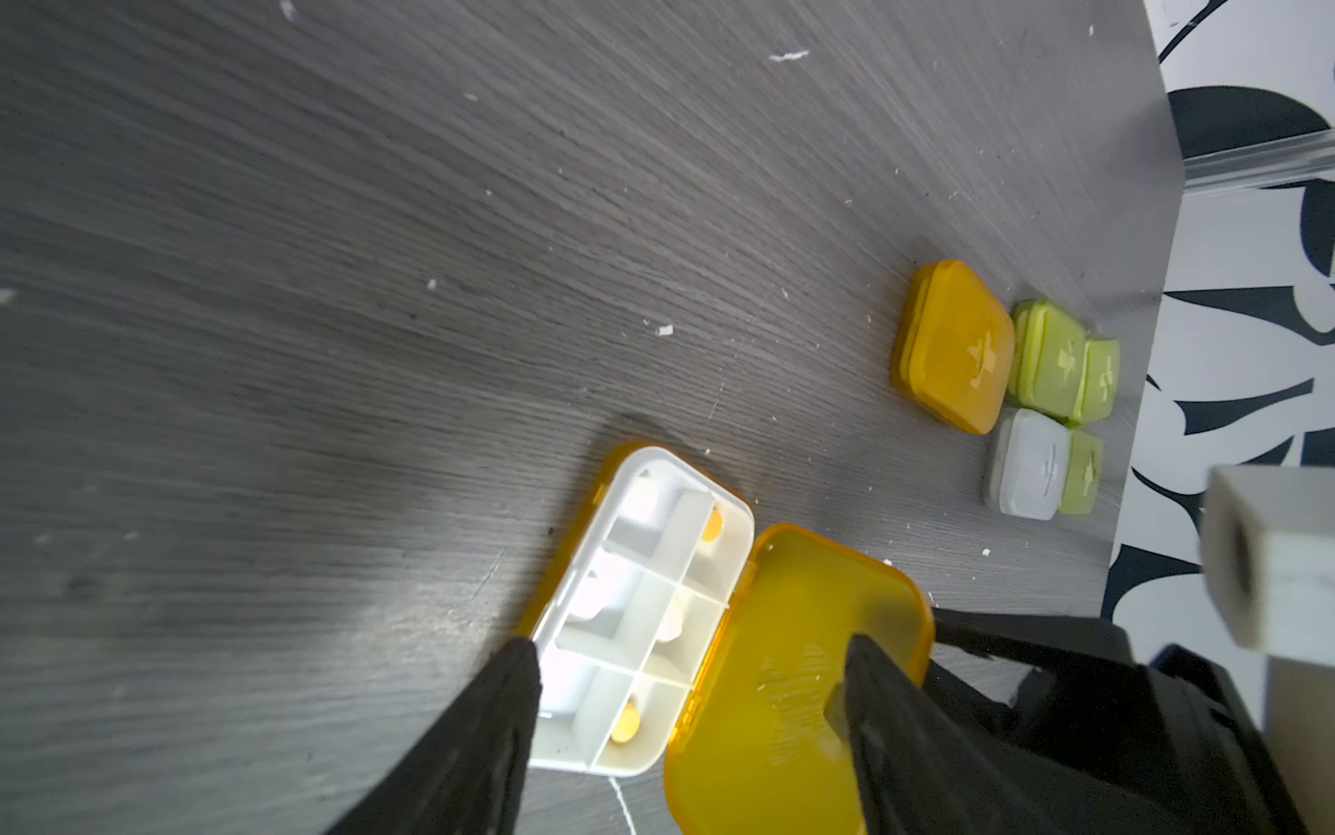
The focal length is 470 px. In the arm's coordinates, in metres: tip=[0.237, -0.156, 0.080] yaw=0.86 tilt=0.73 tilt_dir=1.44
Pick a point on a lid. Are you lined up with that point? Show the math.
Lid: at (961, 328)
Spot straight below the gripper: (573, 574)
Offset right in the picture ≈ 0.216 m
Offset up in the picture ≈ 0.071 m
Picture right, in the arm's axes = (cos(yaw), sin(yaw)) = (cos(0.86), sin(0.86)) = (0.652, 0.758)
Picture up, in the arm's axes = (-sin(yaw), cos(yaw)) = (-0.758, 0.652)
Move = offset right × picture right + offset up × picture up = 0.216 × (0.652, 0.758) + 0.071 × (-0.758, 0.652) = (0.087, 0.210) m
New position = tip + move = (0.237, -0.156) + (0.087, 0.210) = (0.324, 0.054) m
Length of the move = √(0.087² + 0.210²) = 0.227 m
Lined up (within 0.02 m)? 0.227 ≥ 0.02, so no
